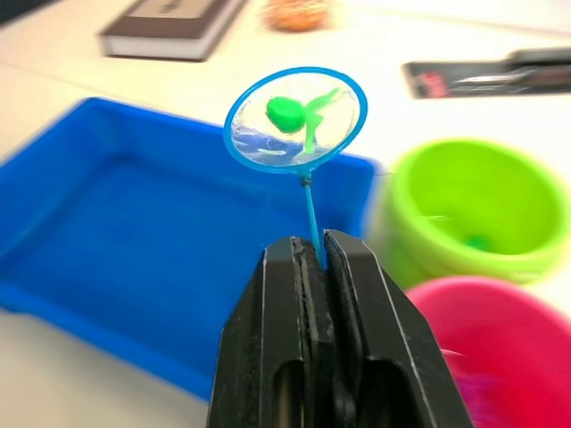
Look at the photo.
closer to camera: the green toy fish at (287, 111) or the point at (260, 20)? The green toy fish at (287, 111).
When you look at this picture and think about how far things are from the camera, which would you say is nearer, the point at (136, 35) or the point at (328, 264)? The point at (328, 264).
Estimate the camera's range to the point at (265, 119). ~7.6 inches.
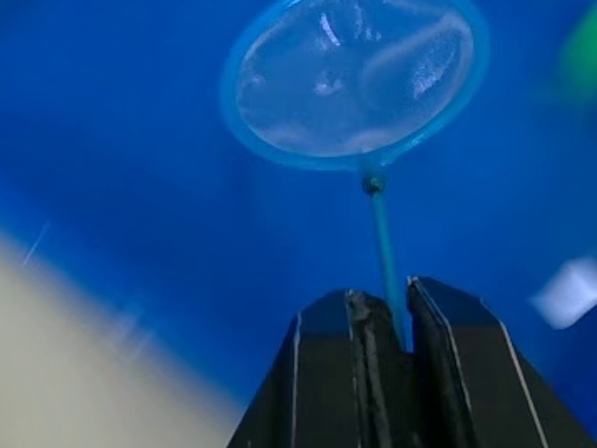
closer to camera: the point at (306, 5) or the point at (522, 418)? The point at (522, 418).
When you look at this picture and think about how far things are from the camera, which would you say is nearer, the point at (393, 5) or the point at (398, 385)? The point at (398, 385).
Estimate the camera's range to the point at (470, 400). ~2.4 inches.
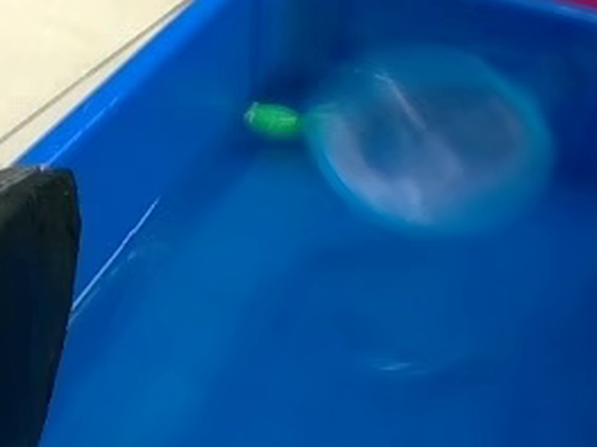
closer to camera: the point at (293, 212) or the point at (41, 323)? The point at (41, 323).
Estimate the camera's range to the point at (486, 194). ~13.7 inches.
